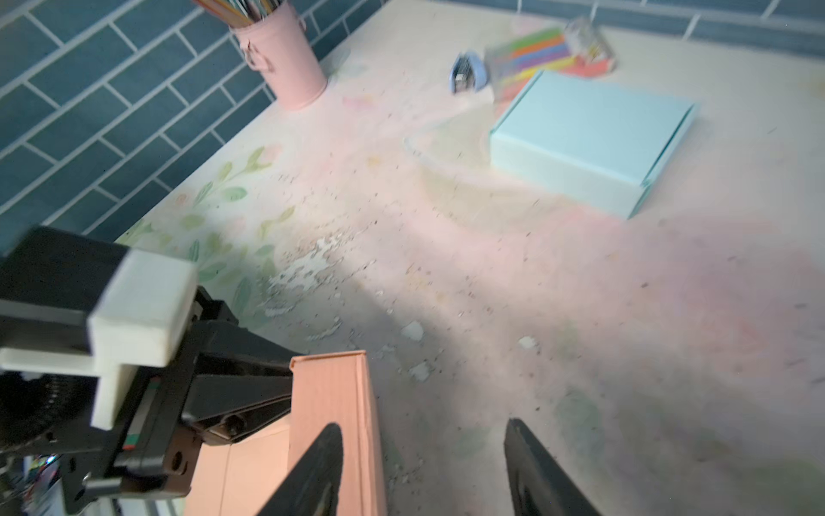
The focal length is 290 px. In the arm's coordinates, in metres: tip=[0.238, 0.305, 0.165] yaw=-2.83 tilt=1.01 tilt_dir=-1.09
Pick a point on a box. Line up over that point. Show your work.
Box: pixel (588, 138)
Going straight down, the gripper lands at: (471, 443)
Error right in the image ≈ 0.137 m
Error up in the image ≈ 0.228 m
Image right, in the arm's axes = (cos(yaw), sin(yaw)) = (cos(-2.83), sin(-2.83)) = (-0.952, -0.307)
Image up, in the arm's axes = (-sin(yaw), cos(yaw)) = (0.307, -0.952)
Move = error right × image right + error up × image up = 0.137 × (-0.952, -0.307) + 0.228 × (0.307, -0.952) = (-0.060, -0.259) m
New position = tip + move = (0.238, 0.305) + (-0.060, -0.259) = (0.178, 0.046) m
Distance to move = √((-0.060)² + (-0.259)²) = 0.266 m
Lined up to begin with (within 0.02 m)? 0.266 ≥ 0.02, so no
